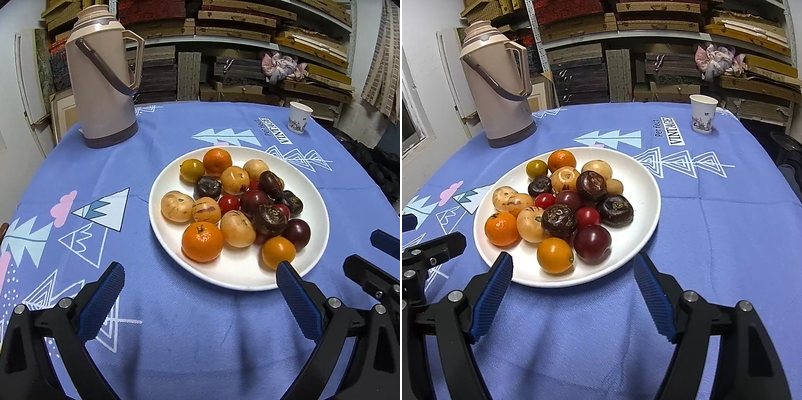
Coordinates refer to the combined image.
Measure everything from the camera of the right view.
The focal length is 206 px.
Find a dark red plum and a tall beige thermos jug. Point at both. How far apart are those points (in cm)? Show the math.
Dark red plum: at (592, 243), depth ≈ 20.3 cm
Tall beige thermos jug: at (500, 86), depth ≈ 44.4 cm
Offset in the image plane ≈ 39.7 cm
Depth offset = 44.4 - 20.3 = 24.1 cm
Distance = √(offset in the image plane² + depth offset²) = √(39.7² + 24.1²) = 46.4 cm
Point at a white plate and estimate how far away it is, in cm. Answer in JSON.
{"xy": [646, 196], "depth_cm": 26.1}
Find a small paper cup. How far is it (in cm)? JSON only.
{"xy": [703, 114], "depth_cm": 37.0}
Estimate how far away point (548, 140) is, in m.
0.51
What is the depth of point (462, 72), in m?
1.24
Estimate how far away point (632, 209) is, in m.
0.25
